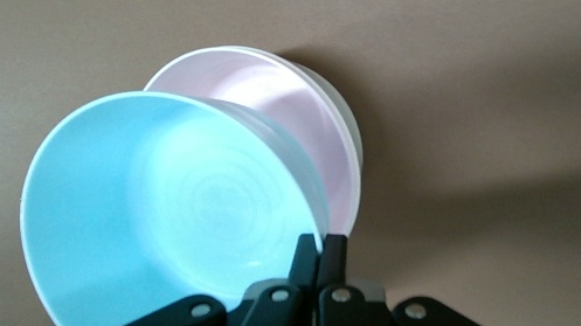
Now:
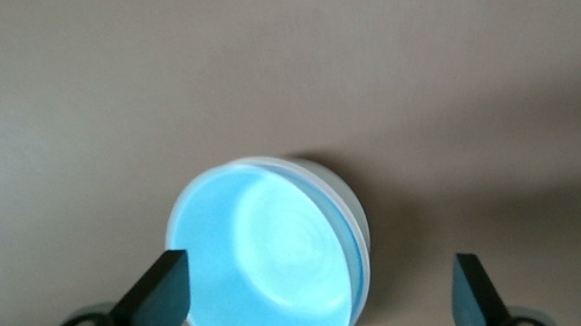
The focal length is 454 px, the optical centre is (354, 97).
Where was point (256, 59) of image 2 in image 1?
out of view
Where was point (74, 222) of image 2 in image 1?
[30, 149]
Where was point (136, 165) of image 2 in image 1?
[94, 79]
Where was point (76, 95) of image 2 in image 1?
[23, 0]
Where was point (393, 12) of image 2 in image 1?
out of view
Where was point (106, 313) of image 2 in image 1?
on the gripper
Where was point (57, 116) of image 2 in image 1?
[4, 26]
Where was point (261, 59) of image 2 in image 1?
out of view
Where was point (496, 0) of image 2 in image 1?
out of view
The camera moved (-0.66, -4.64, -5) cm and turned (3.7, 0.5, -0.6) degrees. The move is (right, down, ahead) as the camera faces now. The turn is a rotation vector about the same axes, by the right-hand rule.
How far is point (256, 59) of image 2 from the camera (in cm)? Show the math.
Match in image 1: out of view, so can't triangulate
Depth ≈ 30.6 cm
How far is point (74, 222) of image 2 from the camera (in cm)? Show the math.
Match in image 1: (30, 149)
Lens distortion: small
Corrected for the turn = (30, 149) rotated by (-3.7, -0.5, 0.6) degrees = (20, 176)
Disparity in x = 20 − 74 = -54 px
Pixels from centre = 20 − 354 = -334 px
Depth = (focal length × move right − pixels from centre × move ahead) / disparity = (454 × (-0.66) − (-334) × (-5)) / (-54) = (-299.64 − 1670) / (-54) = -1969.64 / (-54) = 36.5 cm
